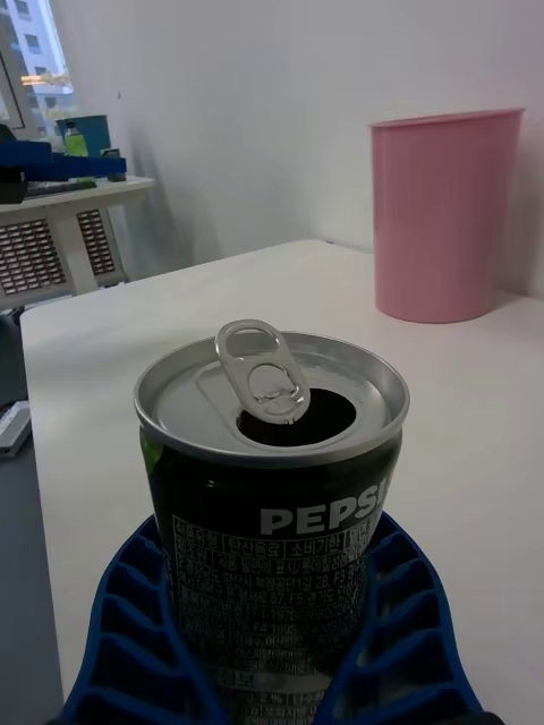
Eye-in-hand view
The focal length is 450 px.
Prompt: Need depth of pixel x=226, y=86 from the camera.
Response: Around 1.109 meters.

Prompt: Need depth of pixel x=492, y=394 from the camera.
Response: Around 0.398 meters.

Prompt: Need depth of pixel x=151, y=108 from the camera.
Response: Around 1.659 meters.

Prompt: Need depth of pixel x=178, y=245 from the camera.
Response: Around 1.941 meters.

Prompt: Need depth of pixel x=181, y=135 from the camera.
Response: Around 1.484 meters.

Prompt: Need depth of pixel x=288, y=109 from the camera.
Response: Around 0.915 meters.

